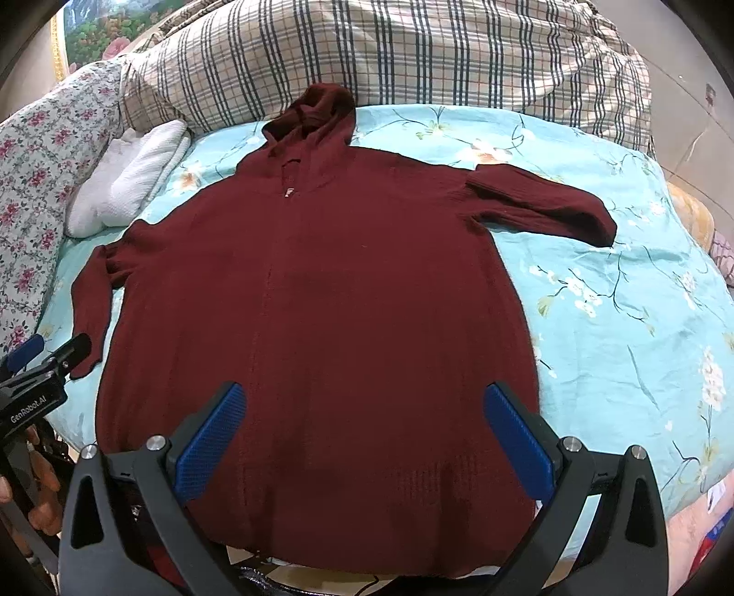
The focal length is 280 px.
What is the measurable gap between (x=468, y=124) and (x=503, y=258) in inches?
14.44

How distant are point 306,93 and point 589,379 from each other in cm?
63.1

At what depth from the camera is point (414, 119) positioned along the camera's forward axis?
470mm

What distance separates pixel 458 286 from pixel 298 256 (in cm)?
17.0

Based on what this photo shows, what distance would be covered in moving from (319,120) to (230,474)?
21.62 inches

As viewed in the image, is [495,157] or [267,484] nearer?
[267,484]

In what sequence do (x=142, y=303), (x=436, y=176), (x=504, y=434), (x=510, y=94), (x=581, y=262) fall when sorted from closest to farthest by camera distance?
(x=504, y=434) → (x=581, y=262) → (x=142, y=303) → (x=436, y=176) → (x=510, y=94)

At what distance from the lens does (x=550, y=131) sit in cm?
42.2

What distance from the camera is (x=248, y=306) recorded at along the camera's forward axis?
26.3 centimetres

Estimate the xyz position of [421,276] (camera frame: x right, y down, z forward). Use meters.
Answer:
(0.054, -0.023, 0.257)

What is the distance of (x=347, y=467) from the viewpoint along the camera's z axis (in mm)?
162

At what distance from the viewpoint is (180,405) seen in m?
0.204

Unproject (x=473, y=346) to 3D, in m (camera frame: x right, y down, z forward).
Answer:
(0.083, 0.034, 0.199)

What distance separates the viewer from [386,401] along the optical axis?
0.188m

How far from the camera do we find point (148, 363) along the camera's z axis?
8.99 inches

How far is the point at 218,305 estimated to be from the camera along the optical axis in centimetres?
26.6

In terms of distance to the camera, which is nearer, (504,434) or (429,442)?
(504,434)

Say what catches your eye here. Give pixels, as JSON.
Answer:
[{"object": "sheet", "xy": [642, 321]}]
